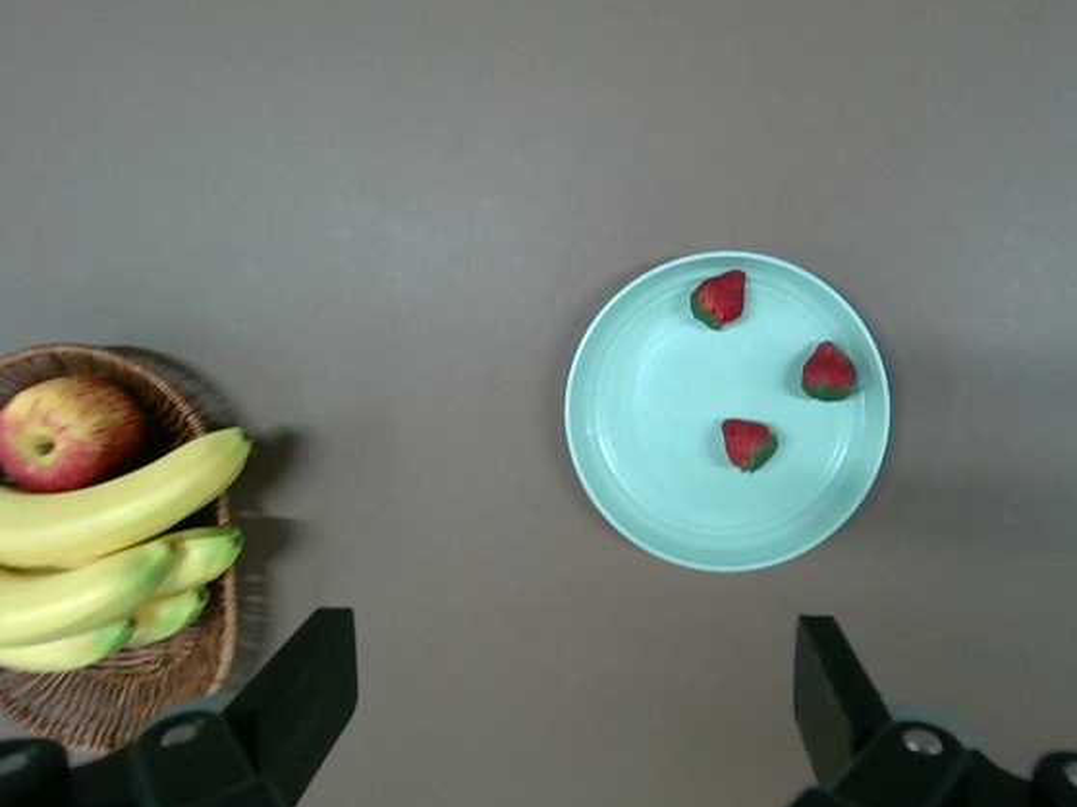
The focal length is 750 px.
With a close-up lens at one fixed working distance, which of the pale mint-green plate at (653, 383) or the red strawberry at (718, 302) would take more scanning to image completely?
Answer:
the pale mint-green plate
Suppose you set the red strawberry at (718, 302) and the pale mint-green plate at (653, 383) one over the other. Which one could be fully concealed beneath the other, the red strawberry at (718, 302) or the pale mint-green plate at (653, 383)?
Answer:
the red strawberry
